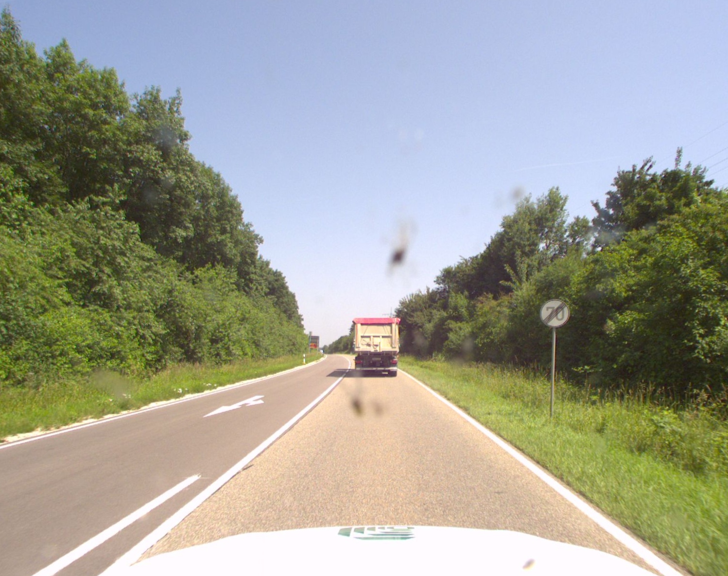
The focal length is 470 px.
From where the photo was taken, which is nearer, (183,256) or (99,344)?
(99,344)

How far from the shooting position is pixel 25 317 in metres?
14.5

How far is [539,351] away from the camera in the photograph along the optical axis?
838 inches

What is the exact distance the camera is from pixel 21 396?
11.6 meters

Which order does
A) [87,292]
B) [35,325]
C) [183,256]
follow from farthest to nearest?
[183,256]
[87,292]
[35,325]

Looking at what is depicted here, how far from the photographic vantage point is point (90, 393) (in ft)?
44.2

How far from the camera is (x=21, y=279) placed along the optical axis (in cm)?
1646

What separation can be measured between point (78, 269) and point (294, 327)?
52.5 meters

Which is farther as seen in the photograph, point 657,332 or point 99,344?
point 99,344

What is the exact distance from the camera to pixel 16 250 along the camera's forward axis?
16.6 m

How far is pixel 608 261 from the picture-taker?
15.1 m

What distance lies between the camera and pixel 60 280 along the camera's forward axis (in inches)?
789

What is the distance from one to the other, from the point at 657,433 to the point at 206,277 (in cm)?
3788

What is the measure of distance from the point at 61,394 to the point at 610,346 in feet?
52.7

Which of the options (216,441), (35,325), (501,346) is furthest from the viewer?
(501,346)

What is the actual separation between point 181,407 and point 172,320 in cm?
1594

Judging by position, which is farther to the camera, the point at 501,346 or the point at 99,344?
the point at 501,346

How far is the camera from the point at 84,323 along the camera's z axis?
57.1 ft

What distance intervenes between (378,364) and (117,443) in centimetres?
1946

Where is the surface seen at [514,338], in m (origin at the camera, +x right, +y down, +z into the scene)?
(7.84, 2.63, 24.13)

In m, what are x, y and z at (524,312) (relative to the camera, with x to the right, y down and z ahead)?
(8.08, 1.25, 23.51)

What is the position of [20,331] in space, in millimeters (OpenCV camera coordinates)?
(-10541, 1351, 14586)

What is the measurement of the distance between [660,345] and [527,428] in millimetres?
5195
